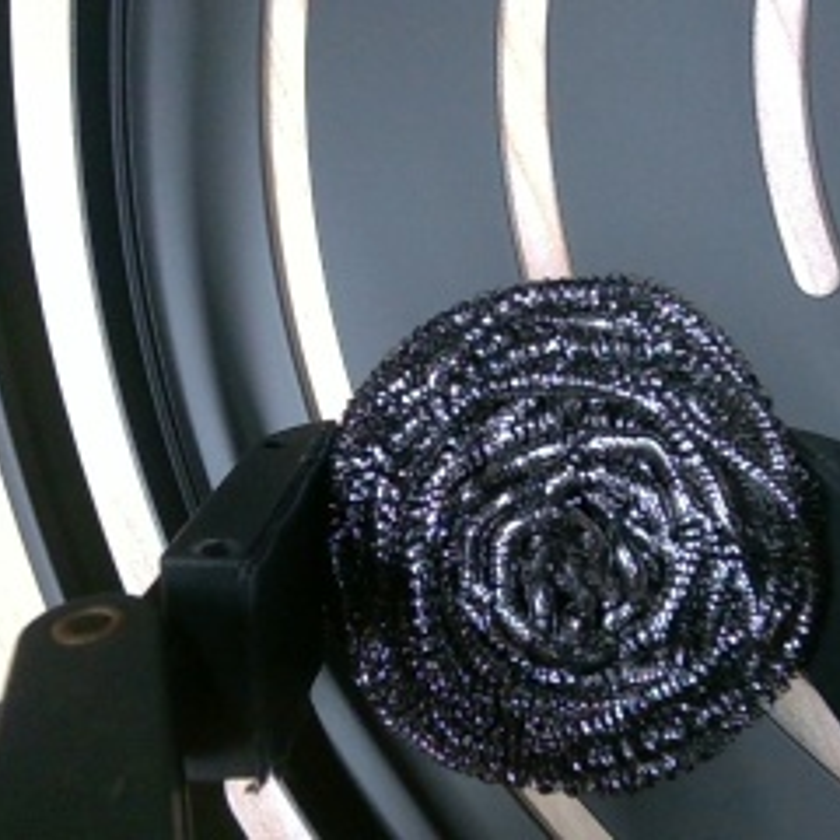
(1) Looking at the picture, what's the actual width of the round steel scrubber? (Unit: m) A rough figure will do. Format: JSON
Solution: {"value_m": 0.04}
